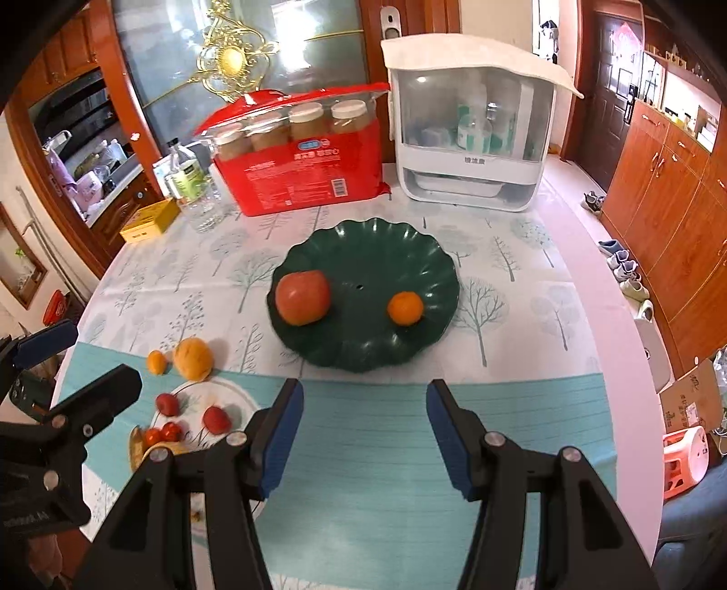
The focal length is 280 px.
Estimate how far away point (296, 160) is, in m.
0.388
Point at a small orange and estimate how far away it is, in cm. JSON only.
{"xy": [405, 308], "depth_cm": 29.3}
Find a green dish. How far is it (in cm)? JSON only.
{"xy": [375, 259], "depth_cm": 37.6}
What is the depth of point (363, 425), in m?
0.262
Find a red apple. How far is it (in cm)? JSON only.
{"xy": [301, 293], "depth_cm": 29.3}
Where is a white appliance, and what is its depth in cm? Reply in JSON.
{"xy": [473, 103], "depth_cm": 29.9}
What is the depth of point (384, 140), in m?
0.512
